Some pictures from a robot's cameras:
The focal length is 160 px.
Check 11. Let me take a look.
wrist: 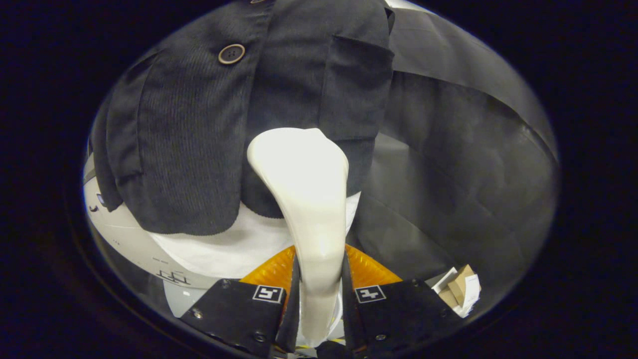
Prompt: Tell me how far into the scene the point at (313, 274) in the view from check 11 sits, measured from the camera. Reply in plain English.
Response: 3.8 inches, roughly.

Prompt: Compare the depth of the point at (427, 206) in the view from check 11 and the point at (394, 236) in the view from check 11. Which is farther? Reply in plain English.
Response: The point at (394, 236) in the view from check 11 sits farther back.

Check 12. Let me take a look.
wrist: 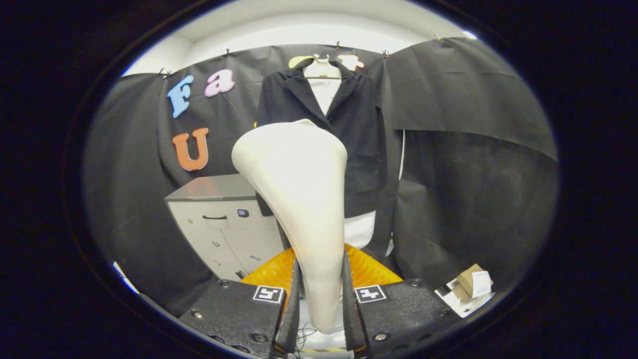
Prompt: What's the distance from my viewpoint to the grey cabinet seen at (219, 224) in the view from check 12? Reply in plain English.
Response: Somewhere near 17.2 inches.

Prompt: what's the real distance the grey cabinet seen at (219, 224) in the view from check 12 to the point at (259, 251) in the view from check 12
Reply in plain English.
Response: It comes to 7.2 inches.

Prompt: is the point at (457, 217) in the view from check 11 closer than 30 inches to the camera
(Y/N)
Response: Y

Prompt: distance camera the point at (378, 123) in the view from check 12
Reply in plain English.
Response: Around 19.0 inches.

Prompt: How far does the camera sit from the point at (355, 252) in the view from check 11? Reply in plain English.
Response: Its depth is about 4.7 inches.

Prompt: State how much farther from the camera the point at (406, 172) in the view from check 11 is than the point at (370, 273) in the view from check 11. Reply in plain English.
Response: It's 21.8 inches farther away.

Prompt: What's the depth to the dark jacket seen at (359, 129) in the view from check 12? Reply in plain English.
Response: 16.9 inches or so.

